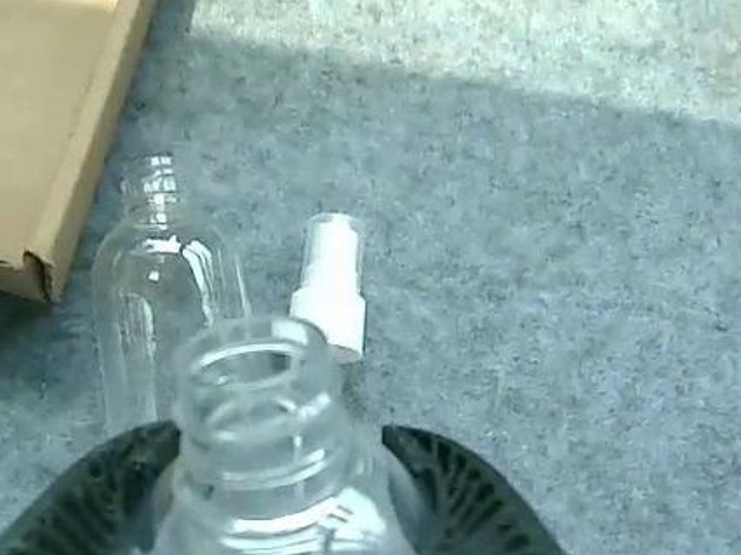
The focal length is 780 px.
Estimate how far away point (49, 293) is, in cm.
21.0
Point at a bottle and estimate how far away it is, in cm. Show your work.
Position in the image: (166, 274)
Endpoints: (94, 299), (242, 281)
Apparent span = sqrt((242 - 94)^2 + (299 - 281)^2) = 149 px
Actual span ≈ 4.3 cm
Depth = focal length * actual span / apparent span = 780 * 4.3 / 149 = 22.5 cm
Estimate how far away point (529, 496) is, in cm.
24.0
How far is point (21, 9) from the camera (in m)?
0.245
